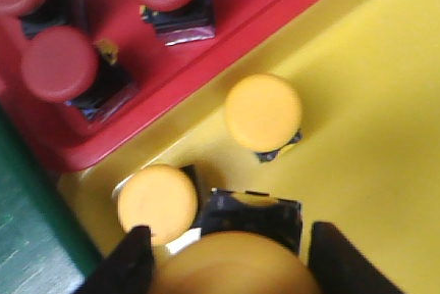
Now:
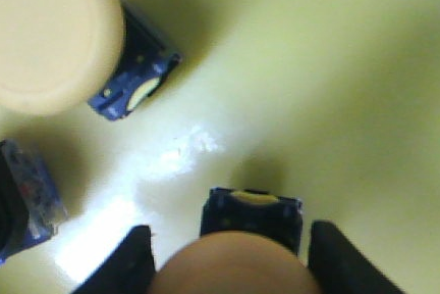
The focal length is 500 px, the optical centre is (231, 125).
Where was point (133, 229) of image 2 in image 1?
on the gripper
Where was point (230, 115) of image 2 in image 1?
[326, 172]
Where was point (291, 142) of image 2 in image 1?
[362, 194]
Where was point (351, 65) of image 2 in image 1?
[404, 153]
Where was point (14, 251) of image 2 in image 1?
[194, 230]
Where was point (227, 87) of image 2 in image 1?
[326, 154]
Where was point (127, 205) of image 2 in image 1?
hidden
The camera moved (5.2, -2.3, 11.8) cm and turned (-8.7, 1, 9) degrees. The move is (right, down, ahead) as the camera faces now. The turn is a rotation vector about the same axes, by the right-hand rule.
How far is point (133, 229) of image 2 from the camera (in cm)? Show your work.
In image 1: it moves with the camera, so can't triangulate
Depth by eye: about 11.3 cm
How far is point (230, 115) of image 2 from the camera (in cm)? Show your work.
In image 1: (326, 172)
Lens distortion: small
With the camera's turn undone = (326, 172) rotated by (8.7, -1, -9) degrees = (317, 81)
Shift in x = 317 - 230 = 87 px
Pixels from centre = 317 - 231 = 86 px
Depth = (focal length * move right - pixels from centre * move ahead) / shift = (500 * 5.2 - 86 * 11.8) / 87 = (2600 - 1014.8) / 87 = 1585.2 / 87 = 18.2 cm
